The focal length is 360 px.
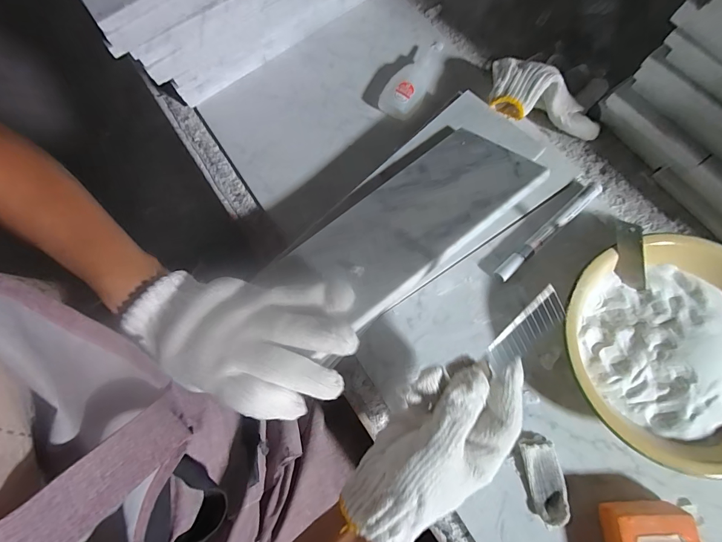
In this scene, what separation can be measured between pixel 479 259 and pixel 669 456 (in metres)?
0.215

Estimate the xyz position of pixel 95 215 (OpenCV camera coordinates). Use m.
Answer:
(-0.211, -0.044, 0.286)

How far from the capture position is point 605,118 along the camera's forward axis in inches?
16.32

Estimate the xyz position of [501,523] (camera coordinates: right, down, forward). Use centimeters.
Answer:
(12.0, 21.5, 30.5)

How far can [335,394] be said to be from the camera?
0.831 feet

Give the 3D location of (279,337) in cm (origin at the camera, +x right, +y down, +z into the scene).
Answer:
(-5.7, 4.7, 25.3)

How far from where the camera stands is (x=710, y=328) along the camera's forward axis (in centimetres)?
31.1

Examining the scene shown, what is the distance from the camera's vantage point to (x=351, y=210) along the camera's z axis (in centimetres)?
33.7

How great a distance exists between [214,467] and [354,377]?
0.465ft

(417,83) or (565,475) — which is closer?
(565,475)

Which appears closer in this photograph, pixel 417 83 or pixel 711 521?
pixel 711 521

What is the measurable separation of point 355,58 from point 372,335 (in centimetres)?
34.3

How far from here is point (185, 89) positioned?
16.93 inches

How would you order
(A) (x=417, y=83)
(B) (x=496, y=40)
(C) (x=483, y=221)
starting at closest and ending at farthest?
(C) (x=483, y=221) → (A) (x=417, y=83) → (B) (x=496, y=40)

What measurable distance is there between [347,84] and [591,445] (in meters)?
0.458

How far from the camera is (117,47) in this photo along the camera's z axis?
0.338 meters

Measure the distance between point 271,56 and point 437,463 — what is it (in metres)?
0.483

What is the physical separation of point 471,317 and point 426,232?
0.109m

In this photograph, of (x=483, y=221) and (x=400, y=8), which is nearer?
(x=483, y=221)

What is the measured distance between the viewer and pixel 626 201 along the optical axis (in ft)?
1.303

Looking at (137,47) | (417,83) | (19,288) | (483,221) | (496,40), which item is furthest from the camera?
(496,40)

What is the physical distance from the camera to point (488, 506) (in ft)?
1.015

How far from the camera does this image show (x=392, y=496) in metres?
0.228
